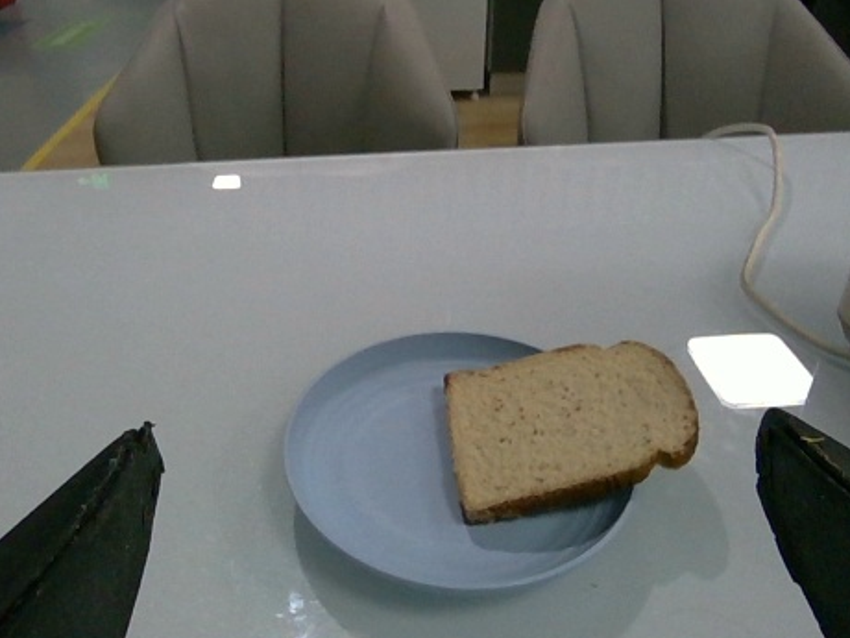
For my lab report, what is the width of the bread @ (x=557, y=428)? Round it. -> 13 cm
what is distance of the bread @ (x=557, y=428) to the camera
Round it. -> 41 cm
